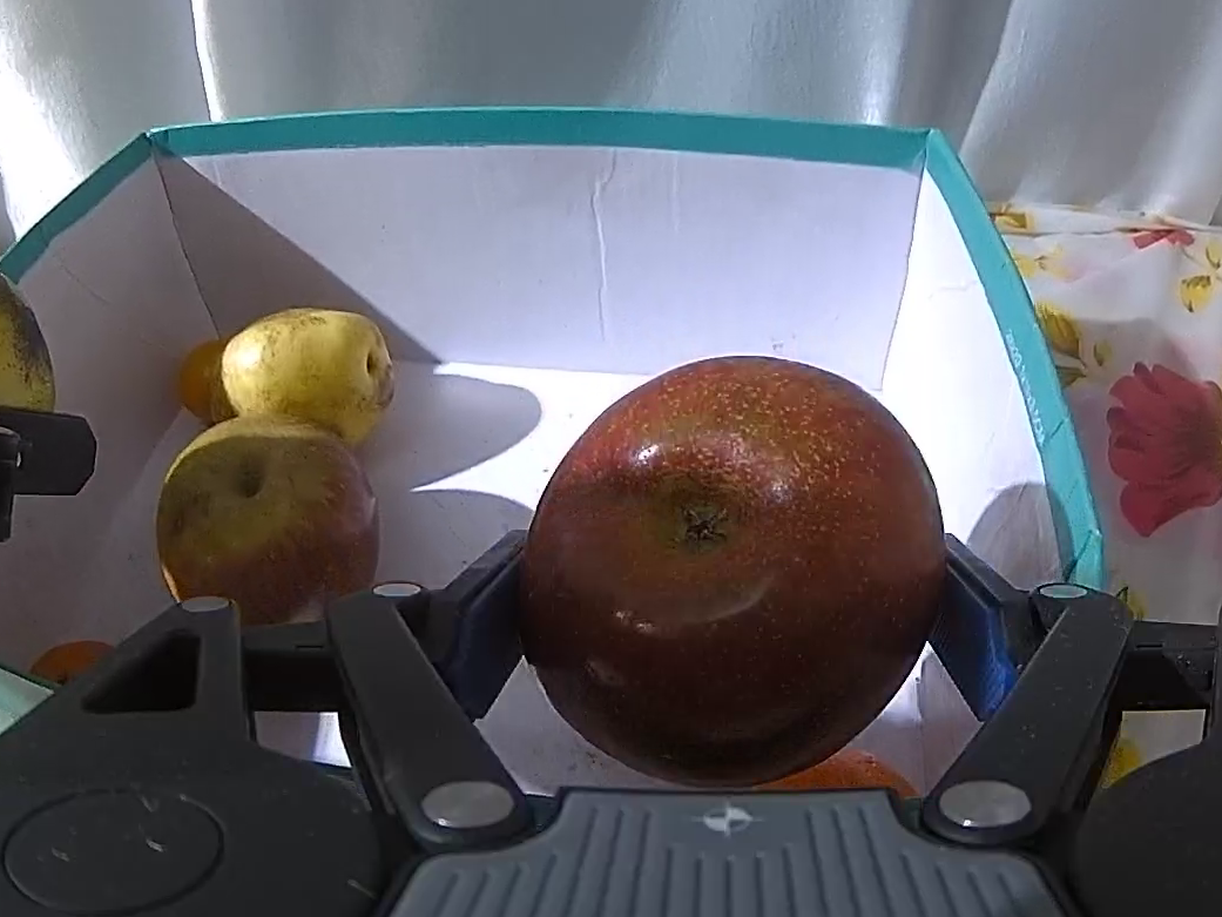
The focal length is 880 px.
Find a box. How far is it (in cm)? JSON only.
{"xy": [535, 260], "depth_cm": 29.9}
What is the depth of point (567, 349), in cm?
32.3
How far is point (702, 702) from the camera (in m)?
0.098
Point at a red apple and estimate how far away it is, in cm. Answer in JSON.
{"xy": [730, 577], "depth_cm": 10.0}
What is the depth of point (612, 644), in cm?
10.0
